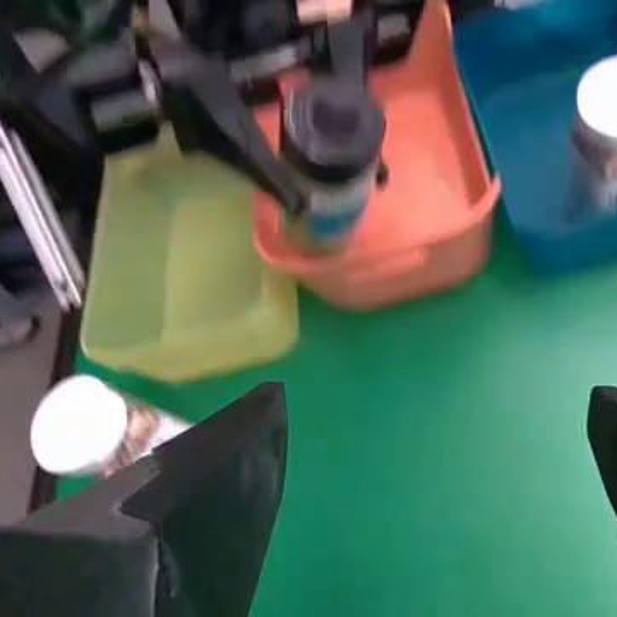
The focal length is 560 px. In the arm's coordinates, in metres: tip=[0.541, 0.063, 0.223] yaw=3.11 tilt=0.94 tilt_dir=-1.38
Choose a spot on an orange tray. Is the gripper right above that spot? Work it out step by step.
Orange tray: pixel (400, 206)
Going straight down, the gripper lands at: (527, 557)
Offset right in the image ≈ -0.061 m
Offset up in the image ≈ 0.237 m
Image right, in the arm's axes = (cos(yaw), sin(yaw)) = (cos(3.11), sin(3.11)) = (-1.000, 0.032)
Image up, in the arm's axes = (-sin(yaw), cos(yaw)) = (-0.032, -1.000)
Move = offset right × image right + offset up × image up = -0.061 × (-1.000, 0.032) + 0.237 × (-0.032, -1.000) = (0.053, -0.239) m
Target = tip + move = (0.541, 0.063) + (0.053, -0.239) = (0.594, -0.176) m
Distance to move = √(0.053² + (-0.239)²) = 0.245 m
Lined up (within 0.02 m)? 0.245 ≥ 0.02, so no
